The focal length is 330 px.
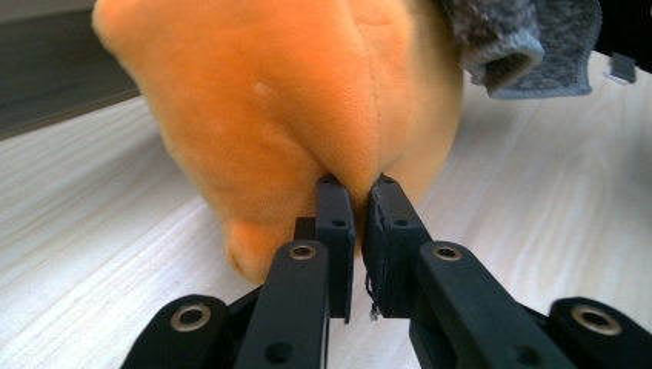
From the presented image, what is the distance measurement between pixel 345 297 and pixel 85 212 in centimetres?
14.7

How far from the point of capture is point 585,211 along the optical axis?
20.4 cm

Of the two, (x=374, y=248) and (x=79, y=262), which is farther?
(x=79, y=262)

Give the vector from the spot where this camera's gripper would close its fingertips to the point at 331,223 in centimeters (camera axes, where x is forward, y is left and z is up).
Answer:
(-3.3, 0.8, -0.2)

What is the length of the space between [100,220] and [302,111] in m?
0.13

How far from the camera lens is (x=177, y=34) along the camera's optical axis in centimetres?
9.3

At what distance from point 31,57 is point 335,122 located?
24.9 centimetres

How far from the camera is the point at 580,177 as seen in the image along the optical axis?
22.3 cm

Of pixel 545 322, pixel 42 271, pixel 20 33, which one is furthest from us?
pixel 20 33

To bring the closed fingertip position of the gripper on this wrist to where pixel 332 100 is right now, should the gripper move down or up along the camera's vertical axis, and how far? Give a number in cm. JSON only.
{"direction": "up", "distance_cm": 3.1}

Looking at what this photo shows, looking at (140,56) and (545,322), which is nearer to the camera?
(545,322)

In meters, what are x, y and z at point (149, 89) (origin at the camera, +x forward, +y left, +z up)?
(0.097, 0.051, 0.028)

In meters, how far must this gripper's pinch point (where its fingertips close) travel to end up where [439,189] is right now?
0.10

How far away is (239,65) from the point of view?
9.5cm

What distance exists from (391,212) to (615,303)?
16.5 centimetres

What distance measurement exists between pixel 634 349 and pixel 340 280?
0.05 meters

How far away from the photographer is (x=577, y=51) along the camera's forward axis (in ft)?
0.54

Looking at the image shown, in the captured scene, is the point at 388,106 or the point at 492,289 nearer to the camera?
the point at 492,289

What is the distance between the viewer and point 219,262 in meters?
0.16

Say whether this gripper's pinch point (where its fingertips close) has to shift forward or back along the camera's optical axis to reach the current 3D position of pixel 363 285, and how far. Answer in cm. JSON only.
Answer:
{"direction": "forward", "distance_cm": 4.2}

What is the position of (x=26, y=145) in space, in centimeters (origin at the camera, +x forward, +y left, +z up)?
(18.1, 16.3, 2.2)

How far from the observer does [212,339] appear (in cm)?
5.2

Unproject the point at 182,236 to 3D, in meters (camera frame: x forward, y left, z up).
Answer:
(0.161, 0.070, -0.025)

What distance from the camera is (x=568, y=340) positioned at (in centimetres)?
5.2

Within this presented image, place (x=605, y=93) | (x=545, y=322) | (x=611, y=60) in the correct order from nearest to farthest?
(x=545, y=322), (x=605, y=93), (x=611, y=60)

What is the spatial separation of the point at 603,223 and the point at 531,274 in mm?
71

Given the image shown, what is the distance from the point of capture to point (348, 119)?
0.09 meters
